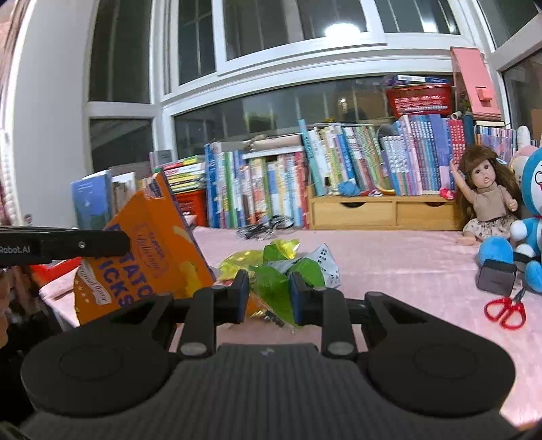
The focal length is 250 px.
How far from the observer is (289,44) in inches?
30.76

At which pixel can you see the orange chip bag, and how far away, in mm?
(148, 257), 195 mm

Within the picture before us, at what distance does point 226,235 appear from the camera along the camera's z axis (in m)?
0.763

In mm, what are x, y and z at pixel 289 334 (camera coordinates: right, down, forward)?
(27, 149, 294)

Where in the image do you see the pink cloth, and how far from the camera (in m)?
(406, 267), 0.411 m

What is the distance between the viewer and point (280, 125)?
102.4 centimetres

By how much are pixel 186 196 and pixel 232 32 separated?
31.04 inches

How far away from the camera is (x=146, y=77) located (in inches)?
40.53

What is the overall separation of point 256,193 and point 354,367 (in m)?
0.802

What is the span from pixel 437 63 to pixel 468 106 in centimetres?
22.9

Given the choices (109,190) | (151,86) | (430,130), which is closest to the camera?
(430,130)

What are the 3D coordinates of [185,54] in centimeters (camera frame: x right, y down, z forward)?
(-42.6, -83.5, 105.9)

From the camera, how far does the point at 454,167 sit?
493mm

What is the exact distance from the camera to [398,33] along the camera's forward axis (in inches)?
24.43

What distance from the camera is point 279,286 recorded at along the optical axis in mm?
131

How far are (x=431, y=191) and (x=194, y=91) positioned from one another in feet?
3.367

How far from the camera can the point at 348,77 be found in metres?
0.783

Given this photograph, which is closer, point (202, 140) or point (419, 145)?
point (419, 145)

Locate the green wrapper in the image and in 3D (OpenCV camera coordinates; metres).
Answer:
(271, 288), at (0.001, 0.039, 0.132)

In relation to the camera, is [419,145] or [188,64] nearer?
[419,145]
